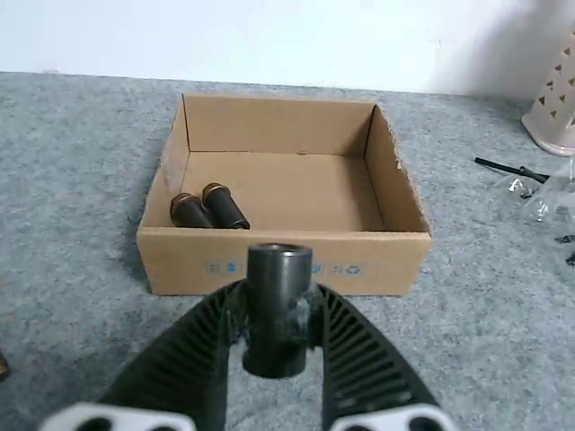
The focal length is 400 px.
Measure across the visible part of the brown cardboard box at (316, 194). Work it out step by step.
True size: about 15.2 cm
Edge pixels: (149, 194), (414, 195)
Size in pixels = sqrt((414 - 149)^2 + (195 - 194)^2) = 265 px
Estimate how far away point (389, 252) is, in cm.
21.5
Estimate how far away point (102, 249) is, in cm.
25.3
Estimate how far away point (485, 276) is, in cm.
26.3
